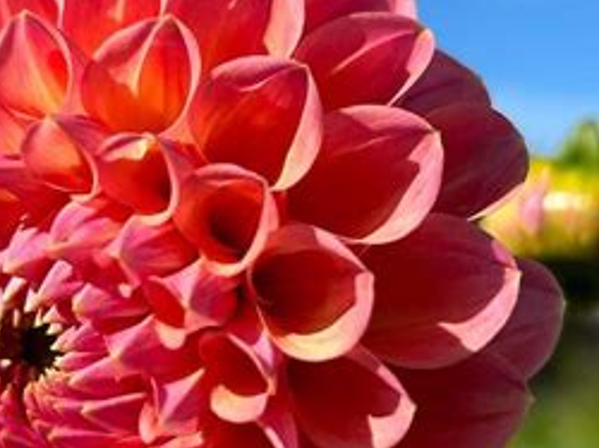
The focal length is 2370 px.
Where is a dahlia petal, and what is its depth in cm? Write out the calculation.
Position in the image: (439, 293)
Edge pixels: (374, 353), (494, 240)
Apparent size = sqrt((494 - 374)**2 + (353 - 240)**2) = 165 px
True size ~ 2.1 cm
Distance = focal length * true size / apparent size = 2370 * 2.1 / 165 = 30.2 cm
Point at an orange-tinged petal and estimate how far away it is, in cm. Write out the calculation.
Position in the image: (370, 176)
Edge pixels: (305, 221), (434, 132)
Apparent size = sqrt((434 - 305)**2 + (221 - 132)**2) = 157 px
True size ~ 2.0 cm
Distance = focal length * true size / apparent size = 2370 * 2.0 / 157 = 30.2 cm
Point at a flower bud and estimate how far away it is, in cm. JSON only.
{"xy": [588, 219], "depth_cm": 36.2}
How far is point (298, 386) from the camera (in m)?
0.307
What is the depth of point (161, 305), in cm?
30.1
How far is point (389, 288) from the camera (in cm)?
30.2
